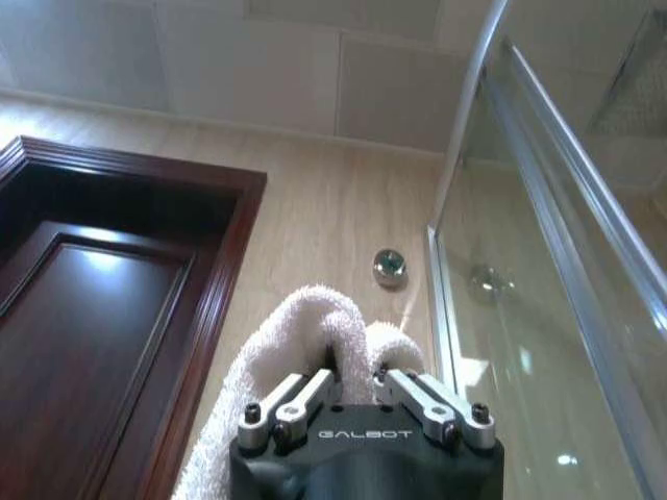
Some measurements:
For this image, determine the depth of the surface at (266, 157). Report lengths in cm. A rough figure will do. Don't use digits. One hundred fourteen centimetres
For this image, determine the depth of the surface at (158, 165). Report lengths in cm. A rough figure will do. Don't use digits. One hundred five centimetres
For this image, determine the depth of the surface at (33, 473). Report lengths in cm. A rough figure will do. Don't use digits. Sixty-seven centimetres
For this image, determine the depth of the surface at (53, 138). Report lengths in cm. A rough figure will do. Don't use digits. One hundred thirteen centimetres
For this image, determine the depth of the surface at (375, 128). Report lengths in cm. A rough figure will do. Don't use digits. One hundred seventeen centimetres
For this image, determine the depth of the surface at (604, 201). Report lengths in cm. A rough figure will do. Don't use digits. Thirty-eight centimetres
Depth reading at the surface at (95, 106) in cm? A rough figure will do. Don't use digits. One hundred twenty-three centimetres
